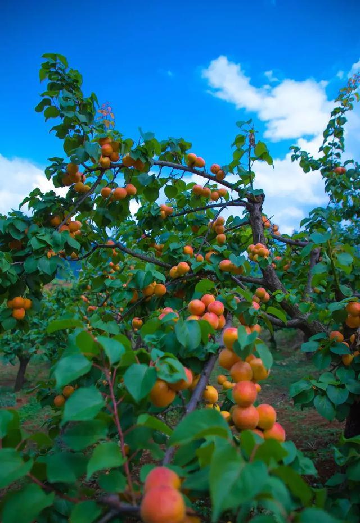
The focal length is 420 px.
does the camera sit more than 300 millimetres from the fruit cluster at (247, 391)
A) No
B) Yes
B
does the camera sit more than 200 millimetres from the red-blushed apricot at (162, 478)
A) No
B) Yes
B
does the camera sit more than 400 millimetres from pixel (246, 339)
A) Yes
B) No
A
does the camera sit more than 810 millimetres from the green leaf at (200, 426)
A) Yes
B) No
B
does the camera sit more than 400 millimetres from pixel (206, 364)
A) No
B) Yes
B
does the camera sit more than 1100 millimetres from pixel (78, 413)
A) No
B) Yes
A
